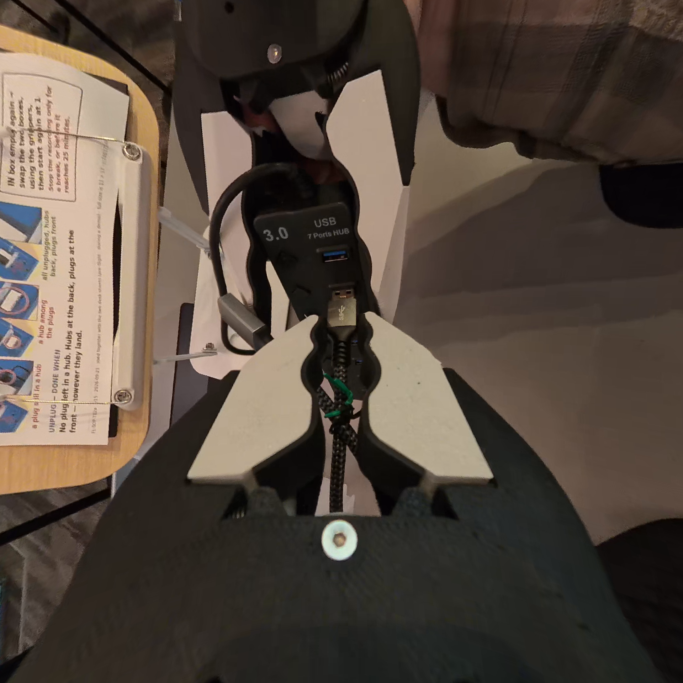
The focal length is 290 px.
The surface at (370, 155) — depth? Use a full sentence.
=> The camera's distance to the surface at (370, 155) comes out to 11.3 centimetres.
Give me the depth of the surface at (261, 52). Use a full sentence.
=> From where the picture was taken, the surface at (261, 52) is about 10.8 centimetres away.
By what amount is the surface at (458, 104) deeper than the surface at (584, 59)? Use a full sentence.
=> The depth of the surface at (458, 104) minus the depth of the surface at (584, 59) comes out to 3.2 centimetres.
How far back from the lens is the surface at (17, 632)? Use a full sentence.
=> The surface at (17, 632) lies at roughly 221.3 centimetres from the camera.
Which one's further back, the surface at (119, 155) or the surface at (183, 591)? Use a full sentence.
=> Measured from the camera, the farther of the surface at (119, 155) and the surface at (183, 591) is the surface at (119, 155).
